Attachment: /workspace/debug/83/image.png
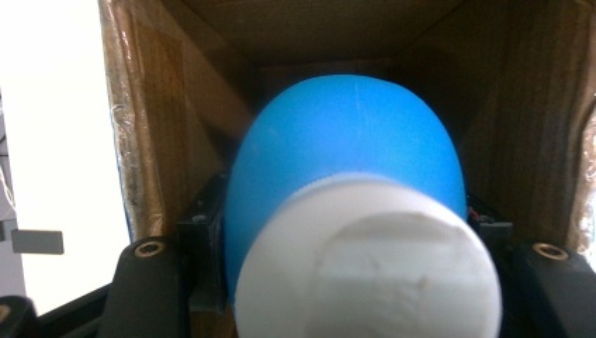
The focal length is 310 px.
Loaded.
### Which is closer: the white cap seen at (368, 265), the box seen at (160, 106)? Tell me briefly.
Closer: the white cap

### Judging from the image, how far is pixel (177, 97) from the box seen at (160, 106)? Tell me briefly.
About 1.0 centimetres.

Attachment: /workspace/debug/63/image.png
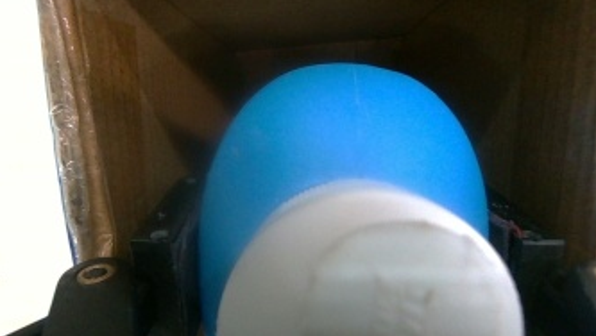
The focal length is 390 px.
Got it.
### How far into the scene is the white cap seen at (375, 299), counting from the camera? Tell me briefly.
Roughly 4.9 centimetres from the viewpoint.

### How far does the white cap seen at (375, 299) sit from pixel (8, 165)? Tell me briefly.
Just about 28.9 centimetres.

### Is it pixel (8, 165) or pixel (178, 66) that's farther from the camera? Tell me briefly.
Pixel (8, 165) lies farther out.

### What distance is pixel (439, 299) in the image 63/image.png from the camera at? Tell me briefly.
Depth: 5.0 centimetres.

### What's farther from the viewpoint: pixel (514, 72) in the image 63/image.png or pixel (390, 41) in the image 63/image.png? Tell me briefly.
It would be pixel (390, 41) in the image 63/image.png.

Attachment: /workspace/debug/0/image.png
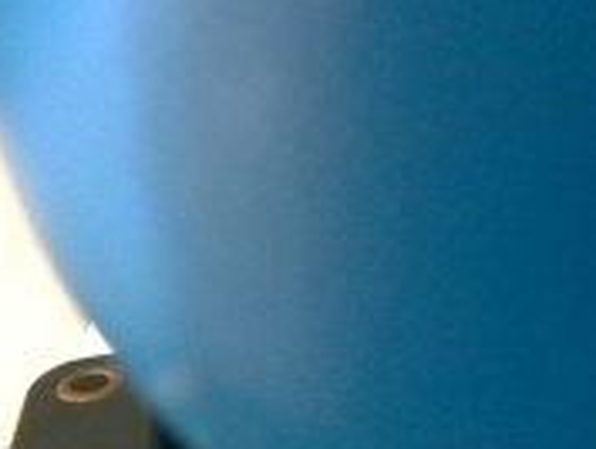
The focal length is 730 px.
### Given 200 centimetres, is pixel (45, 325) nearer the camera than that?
yes

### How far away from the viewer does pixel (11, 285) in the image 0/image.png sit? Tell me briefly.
Roughly 125.5 centimetres from the viewpoint.

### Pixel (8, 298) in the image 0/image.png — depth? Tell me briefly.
Approximately 123.5 centimetres.

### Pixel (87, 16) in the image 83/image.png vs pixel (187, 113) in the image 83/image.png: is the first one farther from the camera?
yes

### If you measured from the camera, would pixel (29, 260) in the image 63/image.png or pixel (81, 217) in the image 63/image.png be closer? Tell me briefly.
It's pixel (81, 217) in the image 63/image.png.

